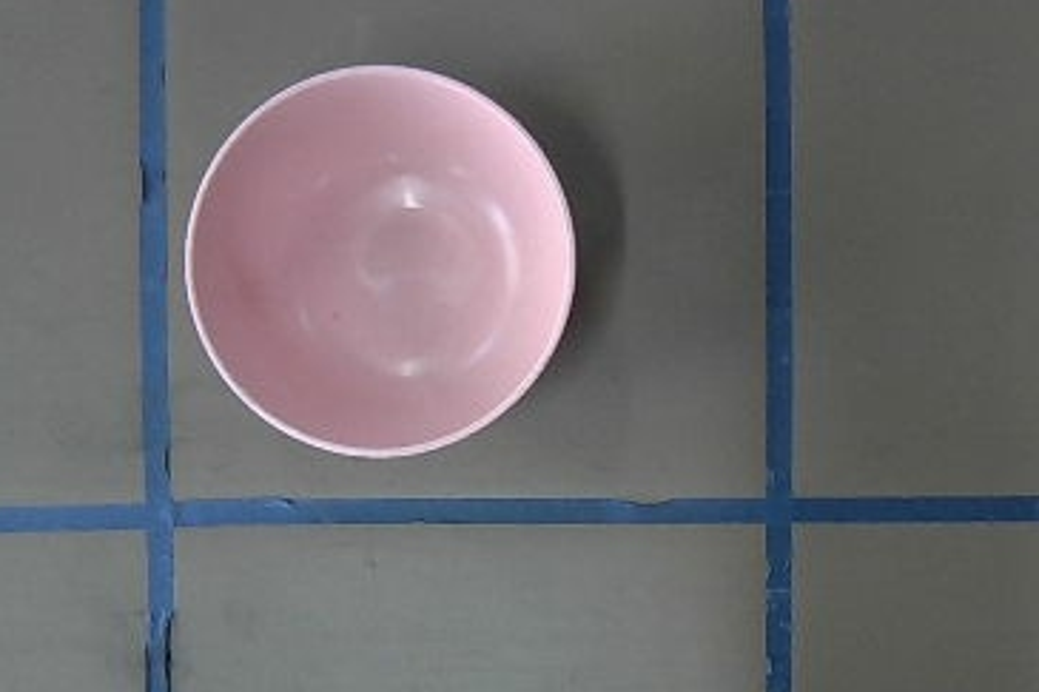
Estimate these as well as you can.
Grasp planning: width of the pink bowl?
0.134 meters

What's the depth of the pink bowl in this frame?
0.501 meters

